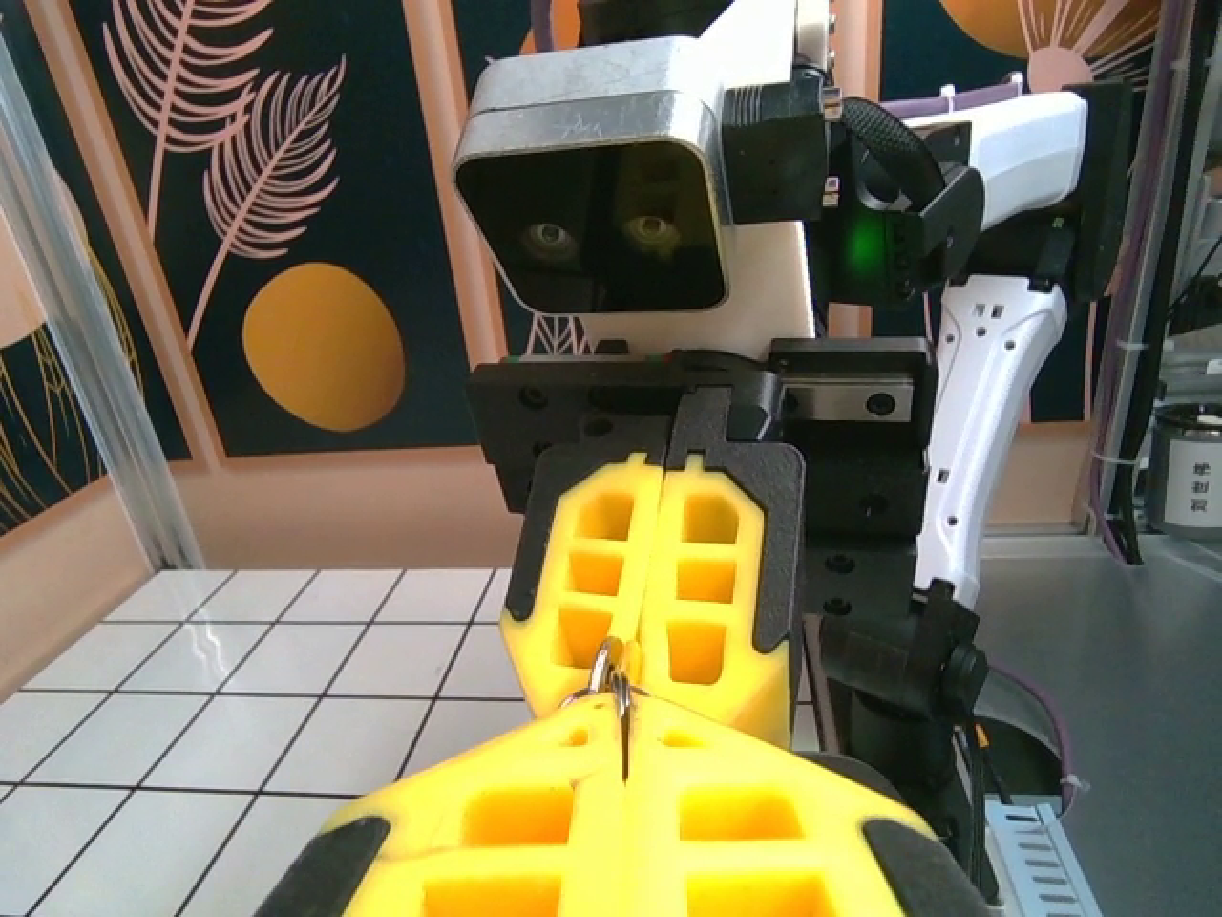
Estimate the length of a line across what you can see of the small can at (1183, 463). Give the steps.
Physical size ≈ 12.0 cm
Endpoints: (1183, 404), (1183, 537)
Size in the image = 537 - 404 = 133 px
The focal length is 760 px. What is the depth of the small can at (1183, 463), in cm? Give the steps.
Distance = focal length × physical size / size in the image = 760 × 12.0 / 133 = 68.6 cm
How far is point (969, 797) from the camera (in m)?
0.47
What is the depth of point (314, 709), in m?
0.61
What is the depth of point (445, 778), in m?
0.07
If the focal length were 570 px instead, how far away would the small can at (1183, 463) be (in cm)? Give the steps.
Distance = focal length × physical size / size in the image = 570 × 12.0 / 133 = 51.4 cm
